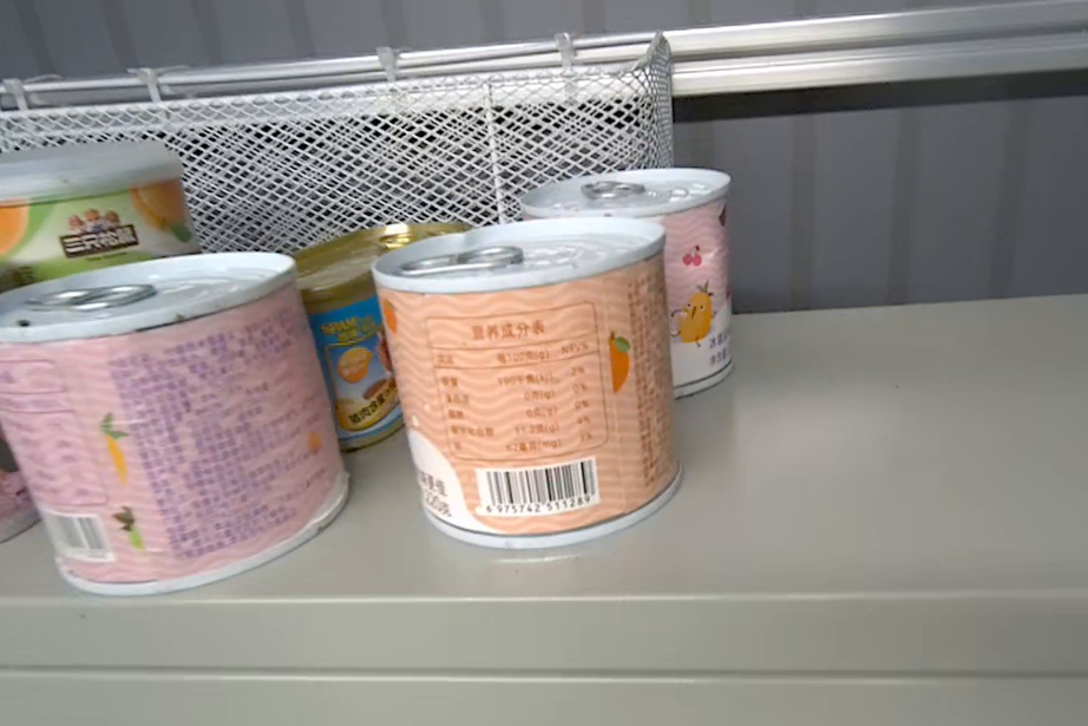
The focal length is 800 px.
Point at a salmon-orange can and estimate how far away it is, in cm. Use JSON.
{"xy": [522, 311], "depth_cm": 17.4}
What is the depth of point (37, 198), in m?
0.247
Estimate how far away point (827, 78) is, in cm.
40.6
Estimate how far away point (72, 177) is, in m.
0.251
